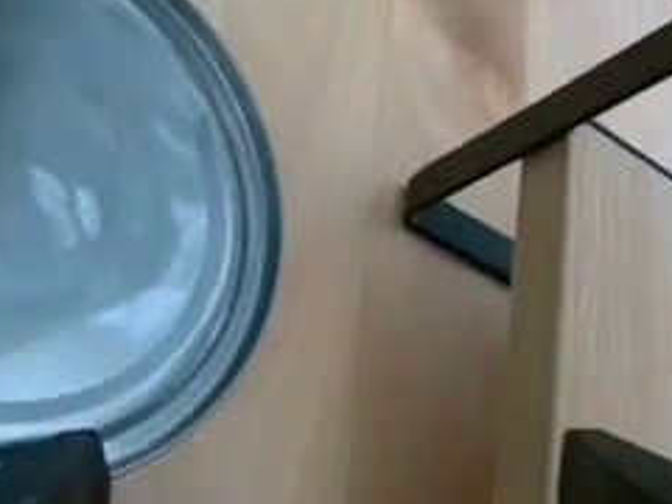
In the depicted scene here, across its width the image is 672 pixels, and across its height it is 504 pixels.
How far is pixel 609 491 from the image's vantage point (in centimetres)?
9.6

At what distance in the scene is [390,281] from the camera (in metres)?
0.184

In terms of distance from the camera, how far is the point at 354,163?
0.615ft

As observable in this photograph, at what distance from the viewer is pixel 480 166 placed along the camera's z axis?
0.190 metres

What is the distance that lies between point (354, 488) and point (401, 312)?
1.47 inches

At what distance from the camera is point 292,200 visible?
17.5 centimetres

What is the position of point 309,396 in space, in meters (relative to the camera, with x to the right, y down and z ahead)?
(-0.005, 0.026, 0.164)

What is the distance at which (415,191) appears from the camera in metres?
0.193

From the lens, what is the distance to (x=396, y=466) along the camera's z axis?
171 millimetres

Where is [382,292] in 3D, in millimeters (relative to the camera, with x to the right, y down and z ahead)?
(9, 8, 182)

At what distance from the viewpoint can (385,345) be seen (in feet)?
0.584

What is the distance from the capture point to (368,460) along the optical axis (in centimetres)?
16.7

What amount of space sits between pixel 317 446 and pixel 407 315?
0.035 m

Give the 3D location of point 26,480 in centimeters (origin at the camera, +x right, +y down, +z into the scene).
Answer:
(-3.0, 2.2, 8.6)

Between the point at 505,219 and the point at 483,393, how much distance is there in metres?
0.040

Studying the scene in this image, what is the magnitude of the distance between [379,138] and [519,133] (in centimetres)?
2.8
